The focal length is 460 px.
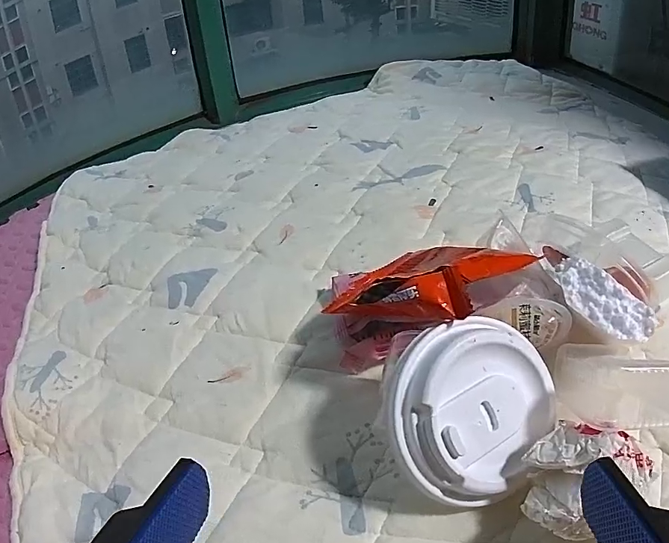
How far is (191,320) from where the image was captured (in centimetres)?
33.5

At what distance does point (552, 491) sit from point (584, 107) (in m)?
0.626

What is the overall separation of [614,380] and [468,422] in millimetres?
71

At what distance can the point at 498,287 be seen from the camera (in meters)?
0.229

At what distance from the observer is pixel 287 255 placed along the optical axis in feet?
1.258

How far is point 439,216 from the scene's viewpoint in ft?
1.307

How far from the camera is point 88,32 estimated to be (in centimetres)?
53.2

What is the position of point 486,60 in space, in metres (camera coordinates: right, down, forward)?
(0.287, -0.430, 0.815)

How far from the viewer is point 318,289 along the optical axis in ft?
1.129

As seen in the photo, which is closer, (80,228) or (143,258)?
(143,258)

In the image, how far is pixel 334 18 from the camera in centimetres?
67.4

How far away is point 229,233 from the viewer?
42.1 centimetres

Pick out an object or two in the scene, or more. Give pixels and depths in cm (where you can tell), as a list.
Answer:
- quilted mat (258,244): 40.1 cm
- orange snack wrapper (430,289): 21.1 cm
- white cup lid (471,412): 19.1 cm
- crumpled paper ball (572,476): 16.1 cm
- clear plastic tray (620,393)

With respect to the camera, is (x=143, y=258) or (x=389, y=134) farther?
(x=389, y=134)

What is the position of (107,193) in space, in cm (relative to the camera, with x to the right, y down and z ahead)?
(-29.1, -10.6, 53.5)

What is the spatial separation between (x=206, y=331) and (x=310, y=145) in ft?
1.011

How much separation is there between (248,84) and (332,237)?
0.427 m

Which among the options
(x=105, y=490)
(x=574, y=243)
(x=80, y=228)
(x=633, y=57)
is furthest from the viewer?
(x=633, y=57)
